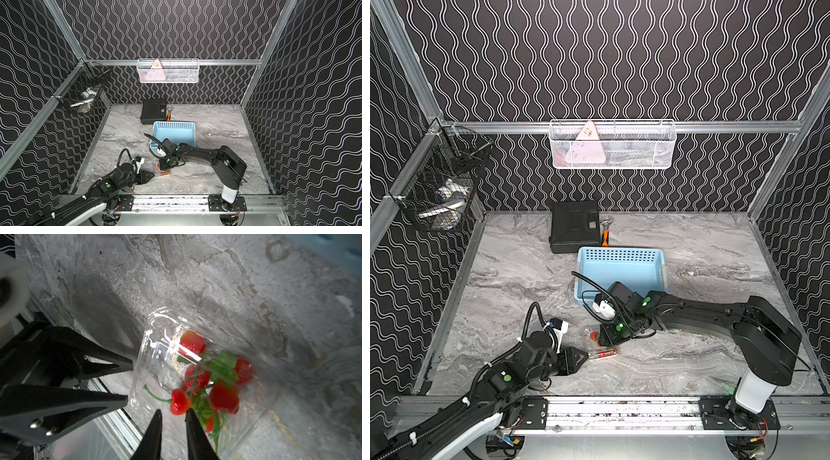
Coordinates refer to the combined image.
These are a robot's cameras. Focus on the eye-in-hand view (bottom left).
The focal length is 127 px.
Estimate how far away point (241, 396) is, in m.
0.12
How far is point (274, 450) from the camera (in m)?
0.11
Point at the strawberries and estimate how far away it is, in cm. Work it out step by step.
Position in the image: (224, 396)
Edge pixels: (220, 410), (228, 388)
Apparent size = sqrt((228 - 220)^2 + (410 - 388)^2) = 23 px
True size: about 1.9 cm
Depth = focal length * true size / apparent size = 127 * 1.9 / 23 = 10.5 cm
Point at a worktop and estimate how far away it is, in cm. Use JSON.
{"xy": [195, 273], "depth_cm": 11.5}
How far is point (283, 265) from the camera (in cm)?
8.7
